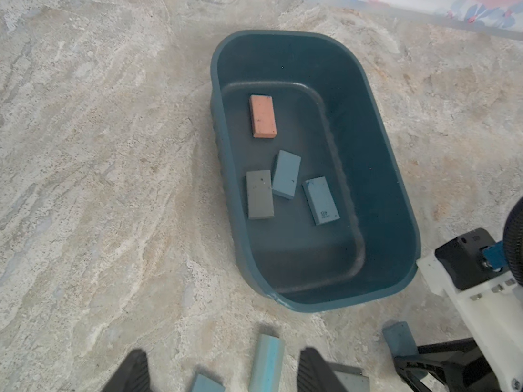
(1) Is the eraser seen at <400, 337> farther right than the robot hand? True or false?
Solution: True
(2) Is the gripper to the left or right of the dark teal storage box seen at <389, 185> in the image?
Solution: Left
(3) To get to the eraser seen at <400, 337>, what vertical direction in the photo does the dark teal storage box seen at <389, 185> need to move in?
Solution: Down
